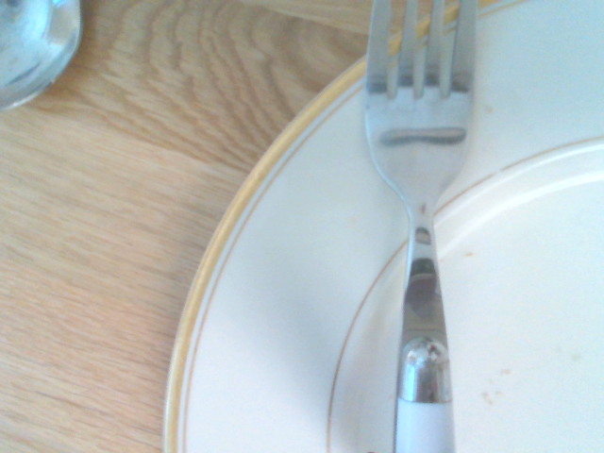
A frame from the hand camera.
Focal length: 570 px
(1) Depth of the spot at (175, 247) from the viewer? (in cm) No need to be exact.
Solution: 18 centimeters.
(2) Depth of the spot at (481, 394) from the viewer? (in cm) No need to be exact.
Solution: 16 centimeters.
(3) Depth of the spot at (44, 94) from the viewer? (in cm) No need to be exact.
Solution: 18 centimeters.
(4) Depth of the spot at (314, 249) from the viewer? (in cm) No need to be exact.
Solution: 15 centimeters.
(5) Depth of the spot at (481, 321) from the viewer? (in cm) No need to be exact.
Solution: 15 centimeters.
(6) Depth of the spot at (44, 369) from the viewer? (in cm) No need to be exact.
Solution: 18 centimeters.
